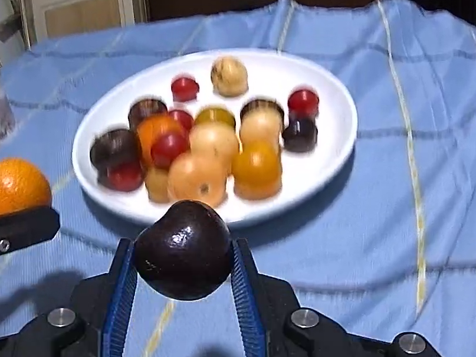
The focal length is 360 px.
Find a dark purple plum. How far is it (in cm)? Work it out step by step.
Position in the image: (184, 251)
Edge pixels: (150, 286), (223, 221)
Size in pixels = sqrt((223 - 150)^2 + (286 - 221)^2) = 98 px
Real size ≈ 3.1 cm
Depth = focal length * real size / size in pixels = 360 * 3.1 / 98 = 11.4 cm
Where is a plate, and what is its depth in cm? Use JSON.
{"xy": [335, 133], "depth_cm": 28.9}
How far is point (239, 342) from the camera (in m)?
0.194
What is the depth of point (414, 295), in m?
0.167
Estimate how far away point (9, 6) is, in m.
1.469
